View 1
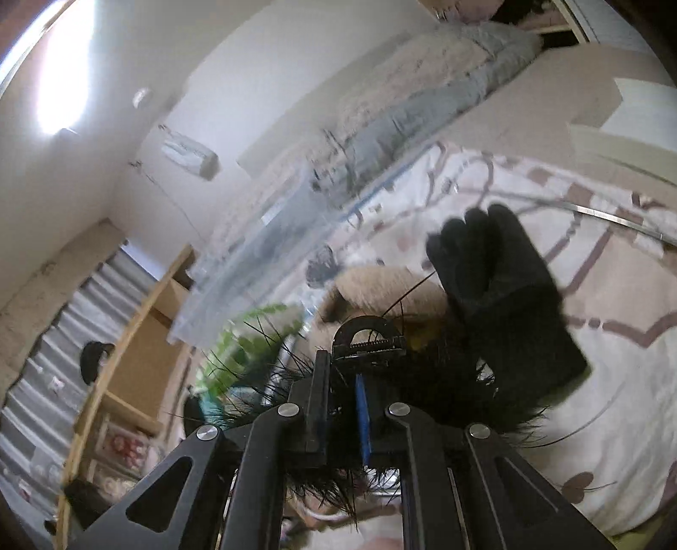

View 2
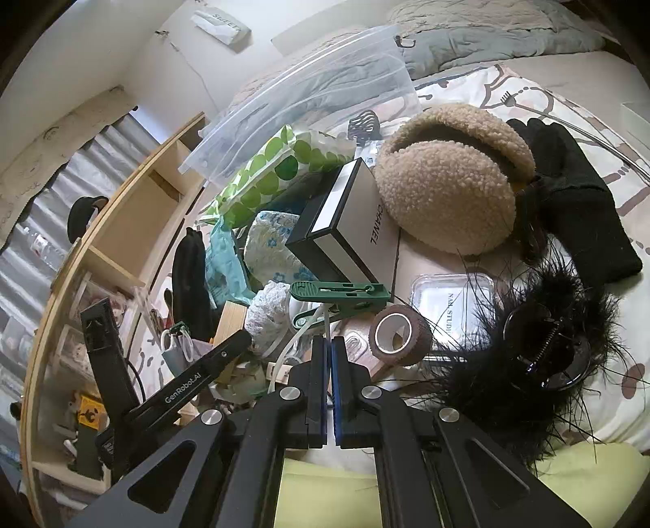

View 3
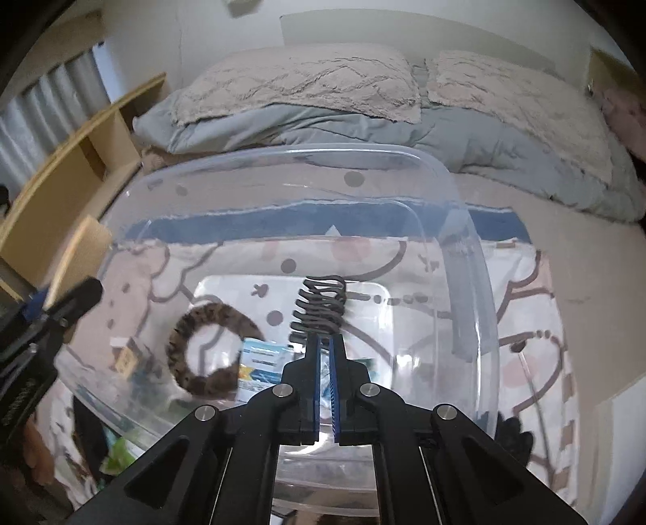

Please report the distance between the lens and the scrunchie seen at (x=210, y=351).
roughly 31.5 centimeters
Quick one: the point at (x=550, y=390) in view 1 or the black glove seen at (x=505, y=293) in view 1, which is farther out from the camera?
the black glove seen at (x=505, y=293) in view 1
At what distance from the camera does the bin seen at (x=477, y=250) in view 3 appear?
roughly 13.6 centimeters
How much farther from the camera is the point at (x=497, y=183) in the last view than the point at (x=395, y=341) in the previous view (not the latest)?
30.9 centimeters
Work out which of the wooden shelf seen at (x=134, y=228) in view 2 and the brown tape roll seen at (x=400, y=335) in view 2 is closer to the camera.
the brown tape roll
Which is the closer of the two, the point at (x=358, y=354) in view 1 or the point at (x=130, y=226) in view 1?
the point at (x=358, y=354) in view 1
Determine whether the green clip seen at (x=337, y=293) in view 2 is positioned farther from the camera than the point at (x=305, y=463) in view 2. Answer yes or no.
no
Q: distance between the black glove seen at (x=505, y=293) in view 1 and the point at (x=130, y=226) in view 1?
roughly 182.3 centimeters
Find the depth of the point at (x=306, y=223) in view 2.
roughly 19.5 centimeters
